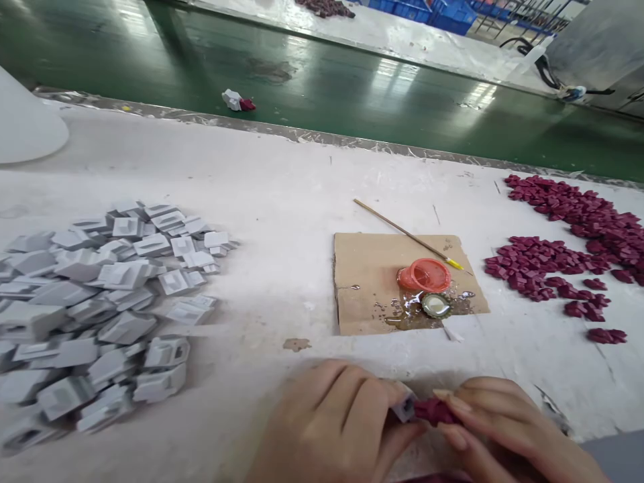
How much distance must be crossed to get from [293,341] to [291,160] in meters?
0.250

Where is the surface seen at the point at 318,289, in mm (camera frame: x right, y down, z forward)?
(-2, 57, 187)

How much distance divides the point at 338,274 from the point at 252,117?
30.0cm

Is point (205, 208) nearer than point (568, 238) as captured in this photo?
Yes

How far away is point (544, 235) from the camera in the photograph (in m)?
0.264

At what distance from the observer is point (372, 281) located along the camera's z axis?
0.193 m

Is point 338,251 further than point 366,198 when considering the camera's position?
No

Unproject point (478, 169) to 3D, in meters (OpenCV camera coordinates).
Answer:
(0.244, -0.148, 0.305)

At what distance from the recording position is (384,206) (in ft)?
0.808

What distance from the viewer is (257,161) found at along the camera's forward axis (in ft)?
0.805

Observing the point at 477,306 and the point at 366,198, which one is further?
the point at 366,198

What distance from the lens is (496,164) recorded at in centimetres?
32.2

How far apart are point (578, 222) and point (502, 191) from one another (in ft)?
0.405

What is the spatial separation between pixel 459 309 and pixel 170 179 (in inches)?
12.84

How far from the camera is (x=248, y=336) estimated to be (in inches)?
6.45

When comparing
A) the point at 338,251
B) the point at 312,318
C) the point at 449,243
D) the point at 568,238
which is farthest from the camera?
the point at 568,238

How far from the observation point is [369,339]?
0.174 meters

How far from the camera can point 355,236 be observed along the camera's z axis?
213 mm

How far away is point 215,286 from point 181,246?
1.93 inches

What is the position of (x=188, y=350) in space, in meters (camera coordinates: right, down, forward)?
(-0.092, 0.101, 0.152)

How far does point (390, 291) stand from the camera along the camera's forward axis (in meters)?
0.192

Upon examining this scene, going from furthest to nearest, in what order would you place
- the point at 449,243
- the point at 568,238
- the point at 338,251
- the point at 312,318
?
the point at 568,238 → the point at 449,243 → the point at 338,251 → the point at 312,318

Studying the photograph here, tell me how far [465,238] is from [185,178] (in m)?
0.323
